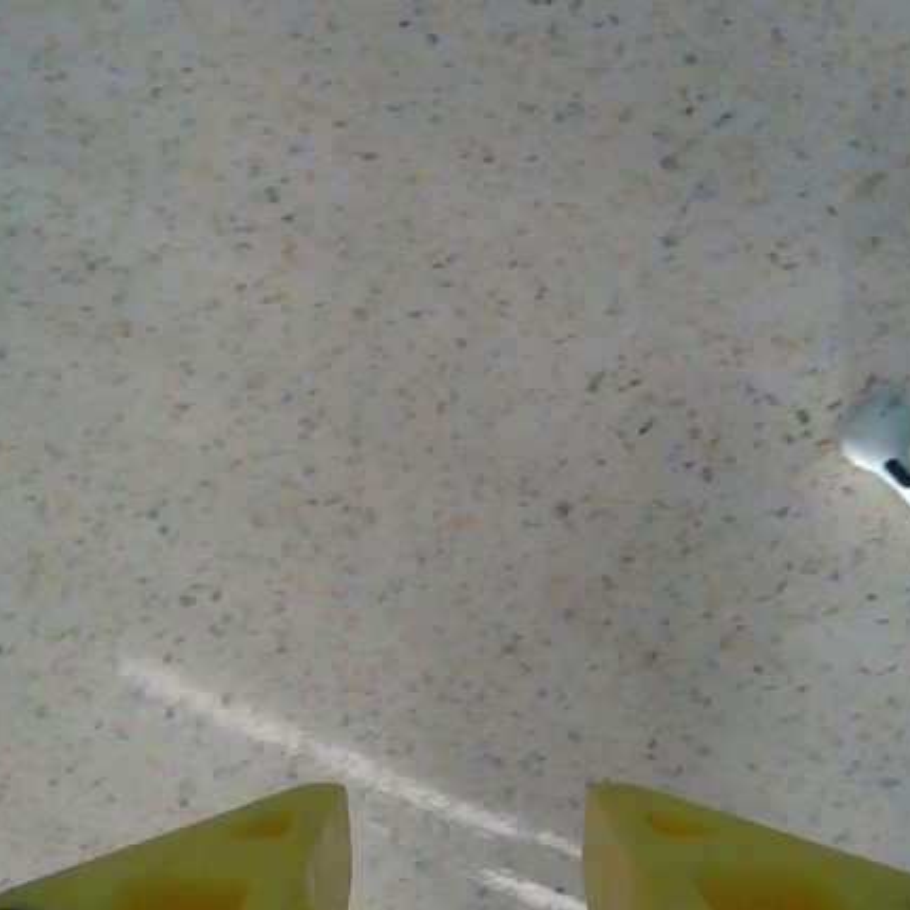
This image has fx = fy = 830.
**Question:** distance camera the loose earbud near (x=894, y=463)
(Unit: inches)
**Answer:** It's about 6.7 inches away.

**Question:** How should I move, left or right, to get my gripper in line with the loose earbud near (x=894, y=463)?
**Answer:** Confirmed: right.

